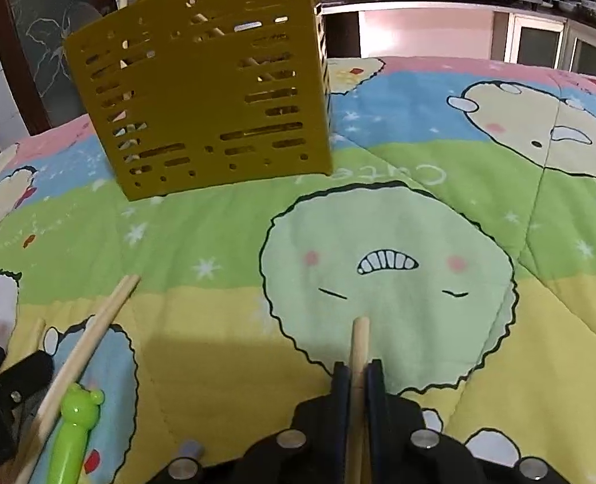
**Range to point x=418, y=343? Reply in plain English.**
From the look of it, point x=418, y=343 is 12.0 cm from the camera.

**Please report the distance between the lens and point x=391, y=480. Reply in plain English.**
The z-distance from the camera to point x=391, y=480 is 6.0 cm.

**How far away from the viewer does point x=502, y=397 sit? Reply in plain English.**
In camera coordinates, point x=502, y=397 has a depth of 9.8 cm.

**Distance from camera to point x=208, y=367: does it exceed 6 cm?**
Yes

